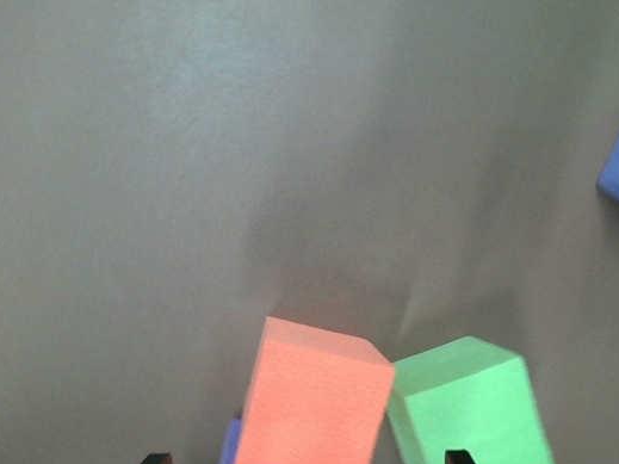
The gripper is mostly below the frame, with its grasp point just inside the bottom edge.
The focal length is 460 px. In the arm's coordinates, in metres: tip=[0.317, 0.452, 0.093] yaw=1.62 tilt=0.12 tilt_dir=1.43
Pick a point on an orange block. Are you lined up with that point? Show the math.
Orange block: pixel (320, 388)
Spot straight below the gripper: (304, 416)
Offset right in the picture ≈ 0.007 m
Offset up in the picture ≈ 0.013 m
Picture right, in the arm's axes = (cos(yaw), sin(yaw)) = (cos(1.62), sin(1.62)) = (-0.049, 0.999)
Picture up, in the arm's axes = (-sin(yaw), cos(yaw)) = (-0.999, -0.049)
Move = offset right × picture right + offset up × picture up = 0.007 × (-0.049, 0.999) + 0.013 × (-0.999, -0.049) = (-0.013, 0.006) m
Target = tip + move = (0.317, 0.452) + (-0.013, 0.006) = (0.304, 0.458) m
Distance to move = √((-0.013)² + 0.006²) = 0.014 m
Lined up (within 0.02 m)? 0.014 < 0.02, so yes
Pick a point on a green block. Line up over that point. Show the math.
Green block: pixel (460, 396)
Spot straight below the gripper: (304, 416)
Offset right in the picture ≈ 0.071 m
Offset up in the picture ≈ 0.003 m
Picture right, in the arm's axes = (cos(yaw), sin(yaw)) = (cos(1.62), sin(1.62)) = (-0.049, 0.999)
Picture up, in the arm's axes = (-sin(yaw), cos(yaw)) = (-0.999, -0.049)
Move = offset right × picture right + offset up × picture up = 0.071 × (-0.049, 0.999) + 0.003 × (-0.999, -0.049) = (-0.006, 0.071) m
Target = tip + move = (0.317, 0.452) + (-0.006, 0.071) = (0.311, 0.523) m
Distance to move = √((-0.006)² + 0.071²) = 0.071 m
Lined up already (within 0.02 m)? 0.071 ≥ 0.02, so no
